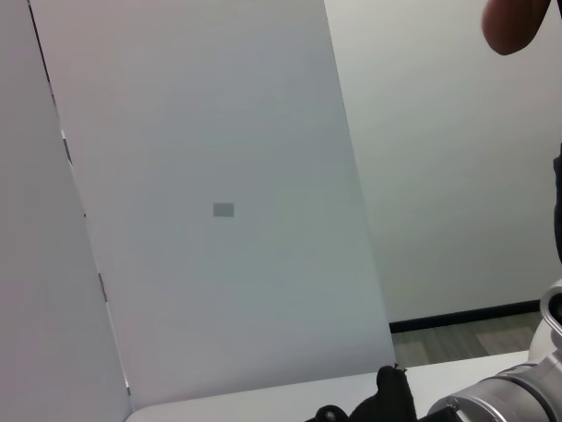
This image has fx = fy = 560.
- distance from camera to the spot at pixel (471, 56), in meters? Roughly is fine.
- 2.15 meters
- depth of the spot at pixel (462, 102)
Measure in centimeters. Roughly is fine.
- 218 centimeters
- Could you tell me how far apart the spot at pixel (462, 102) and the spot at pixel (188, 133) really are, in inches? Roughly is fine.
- 64 inches
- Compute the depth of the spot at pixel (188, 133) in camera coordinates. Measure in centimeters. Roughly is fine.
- 80 centimeters
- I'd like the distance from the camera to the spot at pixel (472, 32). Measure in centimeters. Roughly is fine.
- 213 centimeters
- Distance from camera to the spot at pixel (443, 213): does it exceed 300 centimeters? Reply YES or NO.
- NO
